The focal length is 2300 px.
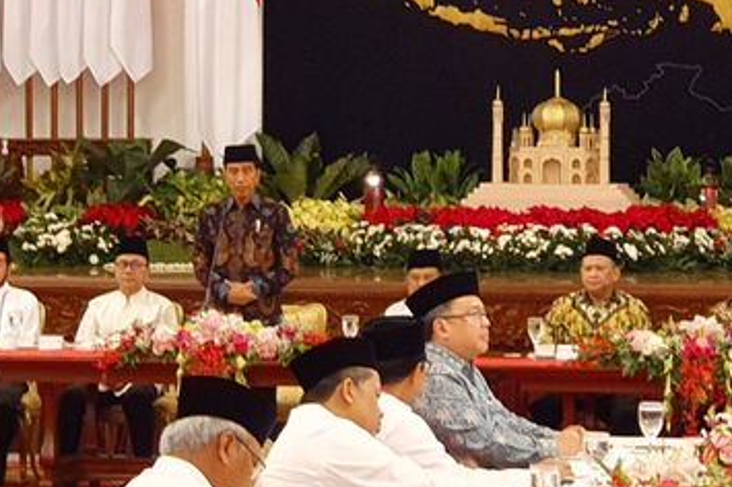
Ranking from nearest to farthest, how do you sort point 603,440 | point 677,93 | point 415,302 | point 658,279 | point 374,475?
point 374,475 < point 603,440 < point 415,302 < point 658,279 < point 677,93

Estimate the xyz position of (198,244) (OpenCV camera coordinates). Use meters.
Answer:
(-0.87, 0.01, 11.98)

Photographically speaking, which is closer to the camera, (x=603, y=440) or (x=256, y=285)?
(x=603, y=440)

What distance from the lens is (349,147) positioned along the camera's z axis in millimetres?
18143

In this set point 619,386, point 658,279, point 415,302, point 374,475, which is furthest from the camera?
point 658,279

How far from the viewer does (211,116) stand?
1732 centimetres

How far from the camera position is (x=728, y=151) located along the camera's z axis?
17.6 metres

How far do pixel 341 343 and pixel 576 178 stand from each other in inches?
403

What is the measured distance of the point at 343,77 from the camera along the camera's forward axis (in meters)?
18.2

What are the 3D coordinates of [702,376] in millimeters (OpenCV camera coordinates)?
(1494, 591, 10225)

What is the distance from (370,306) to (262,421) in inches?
313

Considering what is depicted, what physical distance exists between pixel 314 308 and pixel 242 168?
0.84 metres

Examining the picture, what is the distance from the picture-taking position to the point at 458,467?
7252 mm

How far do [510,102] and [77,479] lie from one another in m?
7.38

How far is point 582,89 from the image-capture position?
17.8 meters

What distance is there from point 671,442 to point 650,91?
1043 centimetres

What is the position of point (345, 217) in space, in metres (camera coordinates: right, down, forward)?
(-0.14, -0.18, 15.70)

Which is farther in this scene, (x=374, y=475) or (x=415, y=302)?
(x=415, y=302)

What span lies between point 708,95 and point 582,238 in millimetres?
3152

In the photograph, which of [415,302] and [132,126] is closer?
[415,302]

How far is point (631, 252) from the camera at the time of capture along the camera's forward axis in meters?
14.7

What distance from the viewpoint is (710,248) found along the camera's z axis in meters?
14.8

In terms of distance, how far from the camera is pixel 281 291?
11925 millimetres
